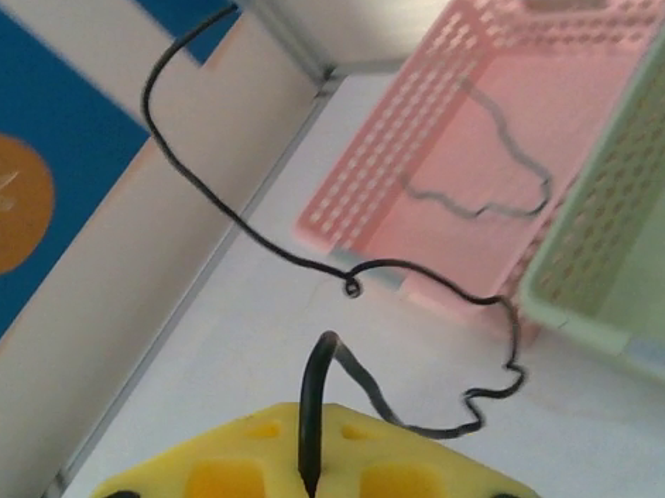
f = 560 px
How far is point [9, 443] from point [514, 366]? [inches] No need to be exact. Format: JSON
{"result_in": 24}
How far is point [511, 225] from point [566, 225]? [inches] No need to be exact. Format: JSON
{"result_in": 5}
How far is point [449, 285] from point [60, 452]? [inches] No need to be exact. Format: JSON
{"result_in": 22}
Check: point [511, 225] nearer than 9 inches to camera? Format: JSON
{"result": false}
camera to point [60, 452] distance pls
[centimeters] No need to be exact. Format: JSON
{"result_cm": 71}
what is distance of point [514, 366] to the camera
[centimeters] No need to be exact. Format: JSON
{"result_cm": 38}
